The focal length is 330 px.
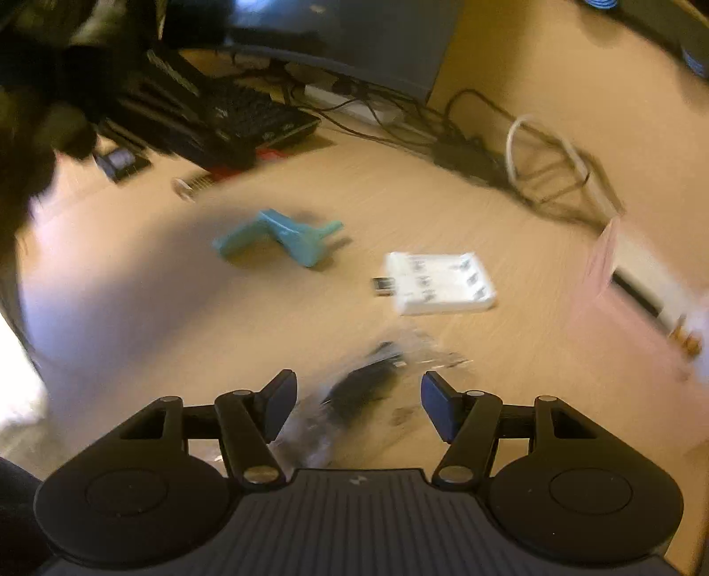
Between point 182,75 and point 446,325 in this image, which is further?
point 446,325

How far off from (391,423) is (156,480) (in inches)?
6.09

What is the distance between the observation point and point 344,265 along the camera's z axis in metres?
0.264

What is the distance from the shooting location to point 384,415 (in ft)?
0.617

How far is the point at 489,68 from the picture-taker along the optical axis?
1.193 feet

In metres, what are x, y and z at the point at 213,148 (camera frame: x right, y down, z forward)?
(-0.090, -0.096, 0.179)

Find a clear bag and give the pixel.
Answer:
[368,390]

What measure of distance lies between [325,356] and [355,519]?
0.166 metres

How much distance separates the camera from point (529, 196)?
1.372 feet

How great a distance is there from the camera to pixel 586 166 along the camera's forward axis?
13.80 inches

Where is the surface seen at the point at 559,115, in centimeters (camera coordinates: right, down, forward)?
(28.0, -25.5, 33.9)

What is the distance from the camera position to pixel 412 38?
29.1 cm

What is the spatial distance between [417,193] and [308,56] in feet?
0.913

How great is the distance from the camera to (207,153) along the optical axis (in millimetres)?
179

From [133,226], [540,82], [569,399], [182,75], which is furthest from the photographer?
[540,82]

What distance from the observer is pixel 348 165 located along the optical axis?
37.7 cm

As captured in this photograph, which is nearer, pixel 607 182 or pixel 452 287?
pixel 452 287

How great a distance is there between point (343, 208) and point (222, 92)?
0.305 m
